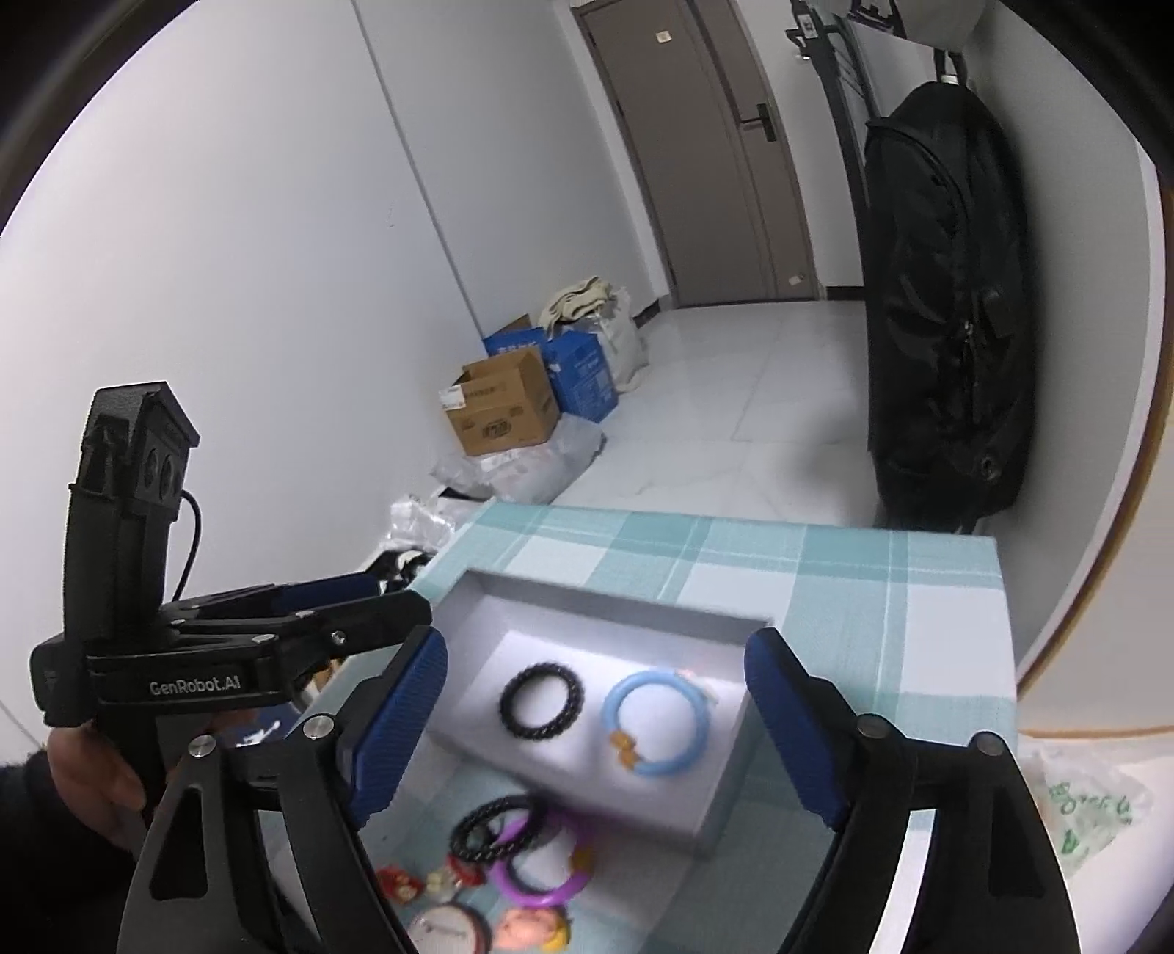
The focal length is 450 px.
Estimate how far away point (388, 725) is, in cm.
7.5
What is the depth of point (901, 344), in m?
0.303
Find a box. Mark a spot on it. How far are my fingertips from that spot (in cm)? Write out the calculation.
Where the fingertips would meet: at (601, 634), depth ~ 12.9 cm
Box: at (499, 405), depth ~ 114.2 cm
Forward = object depth - fingertip depth = 114.2 - 12.9 = 101.3 cm
Right of the fingertips ~ -25.8 cm
Down from the fingertips ~ -30.8 cm
Distance = sqrt(forward**2 + right**2 + down**2) = sqrt(101.3**2 + (-25.8)**2 + (-30.8)**2) = 109.0 cm
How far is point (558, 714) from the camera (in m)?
0.230
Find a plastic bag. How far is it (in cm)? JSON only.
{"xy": [523, 475], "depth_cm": 111.6}
